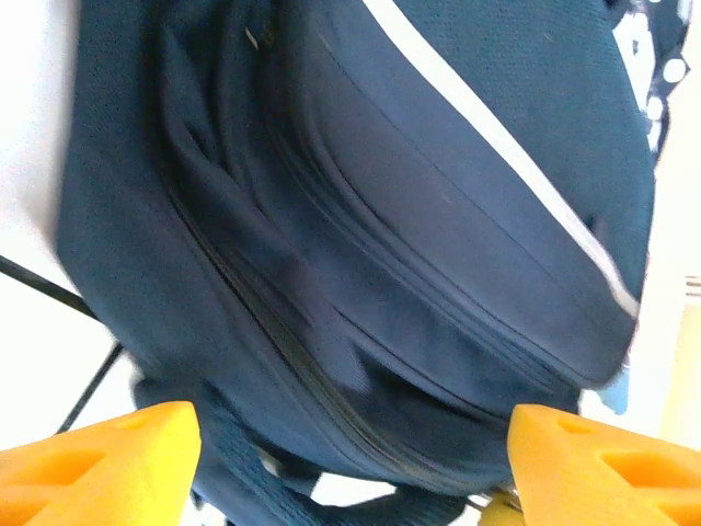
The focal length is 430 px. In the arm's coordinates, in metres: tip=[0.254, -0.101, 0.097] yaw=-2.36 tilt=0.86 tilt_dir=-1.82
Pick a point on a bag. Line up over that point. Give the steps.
Bag: pixel (385, 218)
Going straight down, the gripper lands at: (250, 378)
Error right in the picture ≈ 0.035 m
Error up in the picture ≈ 0.045 m
Picture right, in the arm's axes = (cos(yaw), sin(yaw)) = (cos(-2.36), sin(-2.36)) = (-0.710, -0.704)
Picture up, in the arm's axes = (-sin(yaw), cos(yaw)) = (0.704, -0.710)
Move = error right * picture right + error up * picture up = 0.035 * (-0.710, -0.704) + 0.045 * (0.704, -0.710) = (0.007, -0.057) m
Target = tip + move = (0.254, -0.101) + (0.007, -0.057) = (0.261, -0.158) m
Length of the move = sqrt(0.007^2 + (-0.057)^2) = 0.057 m
Already lined up (within 0.02 m)? 0.057 >= 0.02, so no
